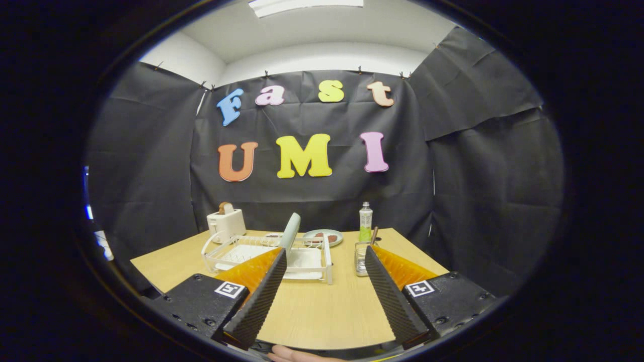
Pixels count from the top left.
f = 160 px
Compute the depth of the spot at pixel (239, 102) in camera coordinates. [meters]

0.939

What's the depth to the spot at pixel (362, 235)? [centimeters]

69.7

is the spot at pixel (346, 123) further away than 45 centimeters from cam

yes

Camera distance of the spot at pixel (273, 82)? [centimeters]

97.0

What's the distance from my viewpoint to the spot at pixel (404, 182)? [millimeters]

994

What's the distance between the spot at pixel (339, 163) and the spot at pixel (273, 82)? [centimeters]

91.9

